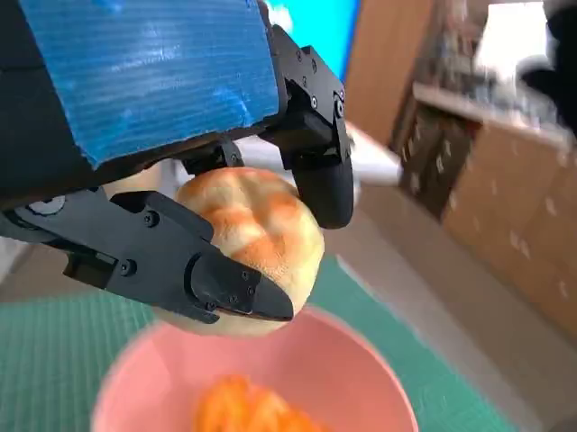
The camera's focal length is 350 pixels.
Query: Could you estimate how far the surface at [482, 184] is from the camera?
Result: 2.392 m
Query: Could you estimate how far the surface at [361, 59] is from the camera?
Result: 3.131 m
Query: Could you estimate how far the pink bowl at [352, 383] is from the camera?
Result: 0.285 m
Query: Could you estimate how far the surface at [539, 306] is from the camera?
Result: 1.974 m
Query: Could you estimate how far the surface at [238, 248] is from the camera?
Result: 0.135 m
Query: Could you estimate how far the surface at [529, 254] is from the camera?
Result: 2.057 m
